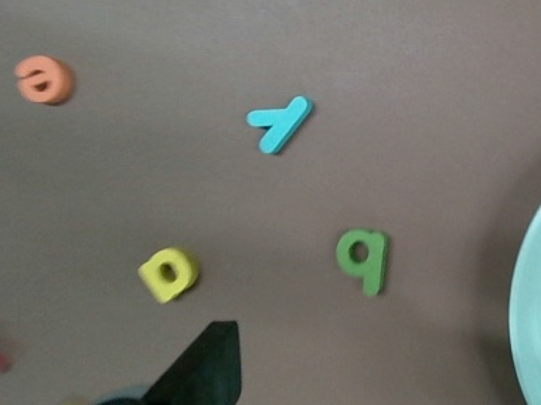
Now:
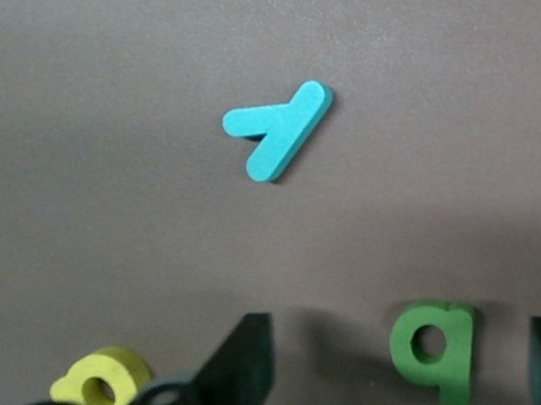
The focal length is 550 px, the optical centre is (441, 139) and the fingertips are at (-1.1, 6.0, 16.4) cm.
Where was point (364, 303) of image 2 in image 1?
[324, 228]
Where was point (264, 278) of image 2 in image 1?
[267, 210]
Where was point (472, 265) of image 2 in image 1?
[386, 210]
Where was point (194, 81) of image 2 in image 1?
[232, 92]
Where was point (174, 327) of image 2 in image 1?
[213, 238]
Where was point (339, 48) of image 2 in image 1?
[317, 77]
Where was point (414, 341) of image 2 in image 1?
[350, 250]
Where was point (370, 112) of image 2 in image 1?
[333, 116]
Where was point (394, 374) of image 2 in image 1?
[337, 269]
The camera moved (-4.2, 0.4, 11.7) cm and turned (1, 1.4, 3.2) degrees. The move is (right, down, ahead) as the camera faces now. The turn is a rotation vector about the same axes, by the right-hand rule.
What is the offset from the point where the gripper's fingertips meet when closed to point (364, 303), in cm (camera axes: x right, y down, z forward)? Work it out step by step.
Same point in image 1: (324, 228)
Lens distortion: small
Without the rotation = (324, 228) rotated by (-1, -1.4, -3.2) degrees = (315, 245)
Shift in y = 245 - 303 = -58 px
Pixels from centre = 245 - 139 = 106 px
Depth = (focal length * move down - pixels from centre * move ahead) / shift = (550 * 0.4 - 106 * 11.7) / (-58) = (220 - 1240.2) / (-58) = -1020.2 / (-58) = 17.6 cm
Right of the camera = (x - centre x) * depth / focal length = (364 - 441) * 17.6 / 550 = -2.5 cm
Down from the camera = (y - centre y) * depth / focal length = (303 - 139) * 17.6 / 550 = 5.2 cm
From the fingertips = (right, down, depth) - fingertips = (-2.5, 5.2, 17.6) - (-1.1, 6.0, 16.4) = (-1.4, -0.8, 1.2) cm
If I closed now, would that point be between the fingertips? maybe
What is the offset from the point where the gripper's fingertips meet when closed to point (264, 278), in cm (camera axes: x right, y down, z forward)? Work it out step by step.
Same point in image 1: (267, 210)
Lens distortion: small
Without the rotation = (267, 210) rotated by (-1, -1.4, -3.2) degrees = (256, 230)
Shift in y = 230 - 278 = -48 px
Pixels from centre = 230 - 139 = 91 px
Depth = (focal length * move down - pixels from centre * move ahead) / shift = (550 * 0.4 - 91 * 11.7) / (-48) = (220 - 1064.7) / (-48) = -844.7 / (-48) = 17.6 cm
Right of the camera = (x - centre x) * depth / focal length = (264 - 441) * 17.6 / 550 = -5.7 cm
Down from the camera = (y - centre y) * depth / focal length = (278 - 139) * 17.6 / 550 = 4.4 cm
From the fingertips = (right, down, depth) - fingertips = (-5.7, 4.4, 17.6) - (-1.1, 6.0, 16.4) = (-4.6, -1.6, 1.2) cm
If I closed now, would that point be between the fingertips? maybe
